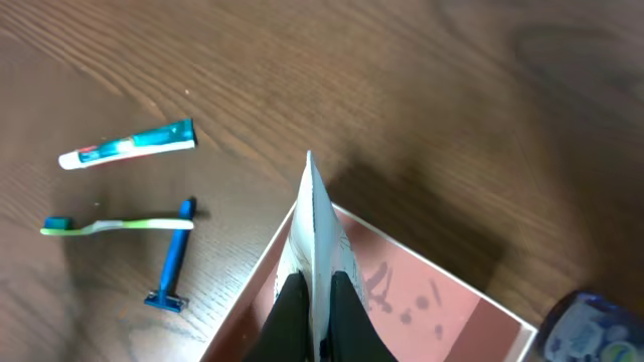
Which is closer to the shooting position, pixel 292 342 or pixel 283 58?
pixel 292 342

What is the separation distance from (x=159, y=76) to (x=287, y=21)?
0.157 metres

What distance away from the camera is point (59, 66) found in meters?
0.380

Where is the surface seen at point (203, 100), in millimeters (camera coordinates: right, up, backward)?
(-127, 88, -359)

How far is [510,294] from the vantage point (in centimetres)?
31.0

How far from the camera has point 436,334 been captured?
0.311m

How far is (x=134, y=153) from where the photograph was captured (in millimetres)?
353

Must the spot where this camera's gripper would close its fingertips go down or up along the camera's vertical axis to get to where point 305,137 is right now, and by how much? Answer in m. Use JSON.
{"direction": "up", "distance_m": 0.079}

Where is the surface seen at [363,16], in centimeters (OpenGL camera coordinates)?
(4.8, 17.5, -34.9)

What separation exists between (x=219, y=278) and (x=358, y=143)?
0.659ft

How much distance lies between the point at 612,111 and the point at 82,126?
22.09 inches

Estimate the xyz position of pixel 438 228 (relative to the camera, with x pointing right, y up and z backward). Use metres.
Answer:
(0.118, -0.049, -0.322)

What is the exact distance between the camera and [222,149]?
35.1 cm

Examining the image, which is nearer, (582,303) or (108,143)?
(582,303)

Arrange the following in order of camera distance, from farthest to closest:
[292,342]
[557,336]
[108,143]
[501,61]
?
1. [108,143]
2. [501,61]
3. [557,336]
4. [292,342]

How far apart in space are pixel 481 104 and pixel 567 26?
11.7 cm

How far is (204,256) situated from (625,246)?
16.15 inches

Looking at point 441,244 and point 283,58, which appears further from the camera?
point 283,58

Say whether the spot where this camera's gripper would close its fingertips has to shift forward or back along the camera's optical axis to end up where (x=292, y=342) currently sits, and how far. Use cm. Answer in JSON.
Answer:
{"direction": "back", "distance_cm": 3.3}

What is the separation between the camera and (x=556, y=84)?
12.74 inches

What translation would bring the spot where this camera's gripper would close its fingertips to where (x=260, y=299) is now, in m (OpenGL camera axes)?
(-0.060, -0.087, -0.236)

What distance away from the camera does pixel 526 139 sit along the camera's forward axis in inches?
12.67

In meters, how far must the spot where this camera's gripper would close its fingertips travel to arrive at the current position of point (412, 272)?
0.248

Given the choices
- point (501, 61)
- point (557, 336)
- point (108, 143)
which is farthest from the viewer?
point (108, 143)

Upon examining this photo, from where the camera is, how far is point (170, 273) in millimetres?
333

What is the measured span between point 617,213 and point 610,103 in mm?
108

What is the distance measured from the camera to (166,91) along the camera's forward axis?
1.195 feet
